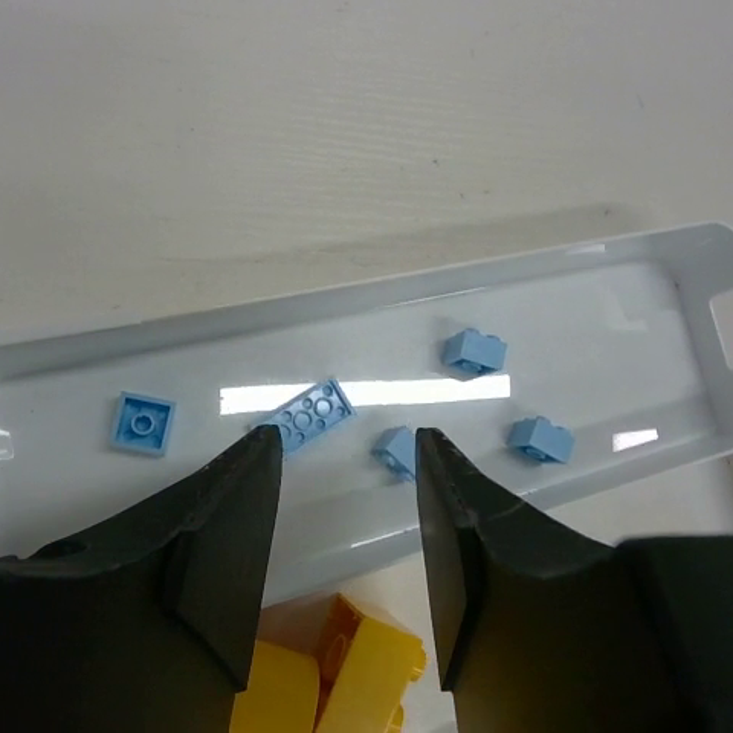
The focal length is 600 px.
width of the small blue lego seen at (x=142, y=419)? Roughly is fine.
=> 16 mm
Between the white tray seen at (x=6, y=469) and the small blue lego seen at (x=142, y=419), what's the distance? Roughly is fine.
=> 40 mm
